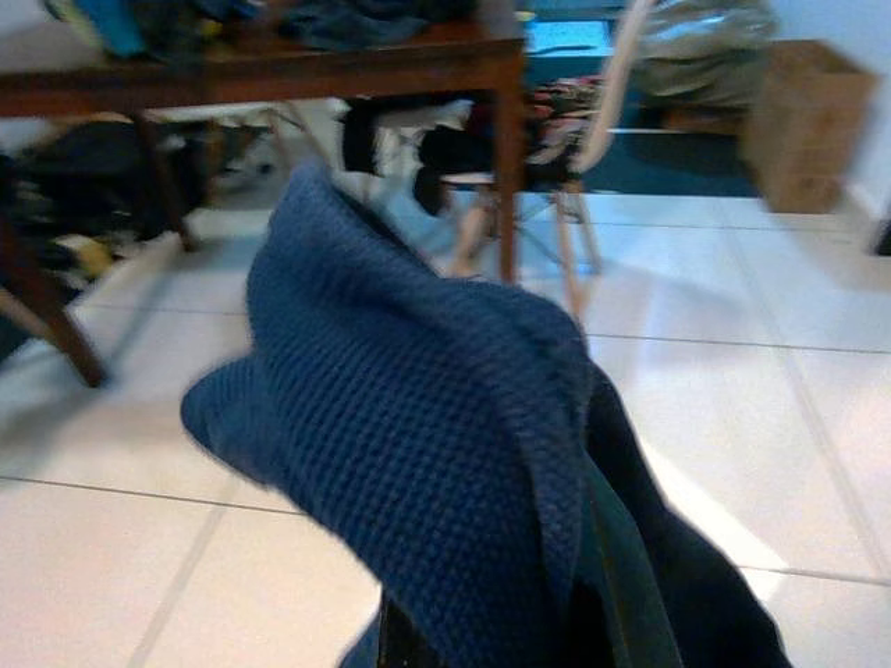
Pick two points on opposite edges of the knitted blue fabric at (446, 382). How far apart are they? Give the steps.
Actual size ≈ 3.4 cm
Edges: (350, 546), (503, 286)
Apparent size = √((503 − 350)² + (546 − 286)²) = 302 px
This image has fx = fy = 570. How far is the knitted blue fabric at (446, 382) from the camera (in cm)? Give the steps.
Depth = focal length × actual size ÷ apparent size = 570 × 3.4 ÷ 302 = 6.4 cm
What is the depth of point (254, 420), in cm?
7.0
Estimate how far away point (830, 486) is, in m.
0.953
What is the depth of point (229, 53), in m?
0.871
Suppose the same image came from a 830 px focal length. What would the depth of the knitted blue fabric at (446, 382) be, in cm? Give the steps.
Depth = focal length × actual size ÷ apparent size = 830 × 3.4 ÷ 302 = 9.3 cm
